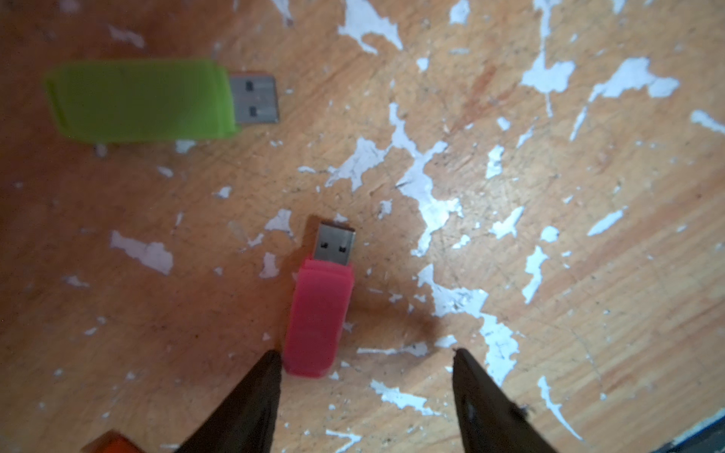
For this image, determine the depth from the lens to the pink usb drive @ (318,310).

0.085 meters.

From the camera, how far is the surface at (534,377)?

0.114 meters.

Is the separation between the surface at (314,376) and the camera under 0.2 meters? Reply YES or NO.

YES.

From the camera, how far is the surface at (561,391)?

0.118 meters.

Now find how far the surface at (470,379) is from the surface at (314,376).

0.052 meters.

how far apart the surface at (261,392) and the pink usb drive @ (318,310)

0.029 meters.

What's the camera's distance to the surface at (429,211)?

0.087 meters.

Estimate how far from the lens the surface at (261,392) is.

0.082 meters.

